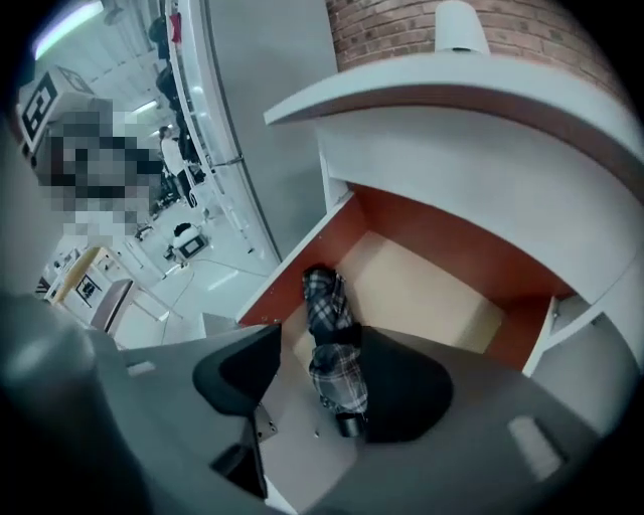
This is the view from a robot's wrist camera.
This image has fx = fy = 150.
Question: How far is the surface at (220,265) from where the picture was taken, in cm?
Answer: 111.6 cm

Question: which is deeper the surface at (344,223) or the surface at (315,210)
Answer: the surface at (315,210)

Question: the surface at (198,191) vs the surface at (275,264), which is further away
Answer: the surface at (198,191)

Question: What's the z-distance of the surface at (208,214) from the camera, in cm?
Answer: 166.9 cm

